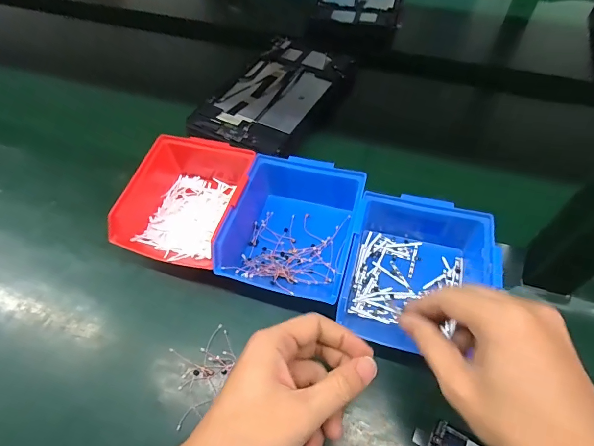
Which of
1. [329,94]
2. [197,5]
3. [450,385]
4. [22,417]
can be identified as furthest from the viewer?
[197,5]

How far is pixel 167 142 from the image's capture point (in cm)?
41.5

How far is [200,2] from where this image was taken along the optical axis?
1.655m

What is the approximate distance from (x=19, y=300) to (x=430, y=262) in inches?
17.03

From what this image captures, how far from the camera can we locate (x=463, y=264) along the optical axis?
1.225 feet

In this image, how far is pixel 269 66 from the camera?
568 mm

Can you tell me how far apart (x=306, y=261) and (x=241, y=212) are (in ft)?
0.281

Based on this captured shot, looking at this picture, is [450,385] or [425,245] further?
[425,245]

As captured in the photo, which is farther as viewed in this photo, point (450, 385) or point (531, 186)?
point (531, 186)

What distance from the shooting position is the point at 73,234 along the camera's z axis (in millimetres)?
433

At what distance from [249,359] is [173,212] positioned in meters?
0.225

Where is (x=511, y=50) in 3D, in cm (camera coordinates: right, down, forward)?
(48.1, -38.5, 81.4)

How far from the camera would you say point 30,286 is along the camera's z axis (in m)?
0.392

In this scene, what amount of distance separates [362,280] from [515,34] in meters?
0.758

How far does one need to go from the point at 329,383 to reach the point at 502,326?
0.107 meters

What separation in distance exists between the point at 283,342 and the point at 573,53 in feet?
2.843

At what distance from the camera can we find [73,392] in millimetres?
333

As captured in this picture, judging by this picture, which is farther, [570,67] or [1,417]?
[570,67]

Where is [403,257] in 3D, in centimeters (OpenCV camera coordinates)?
(11.3, 3.6, 38.6)

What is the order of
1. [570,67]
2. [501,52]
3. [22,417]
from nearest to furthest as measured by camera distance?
[22,417] → [570,67] → [501,52]

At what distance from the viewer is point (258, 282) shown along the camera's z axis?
353mm

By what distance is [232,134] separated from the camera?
0.481 m

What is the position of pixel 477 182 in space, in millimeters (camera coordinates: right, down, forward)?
(216, -48, 436)
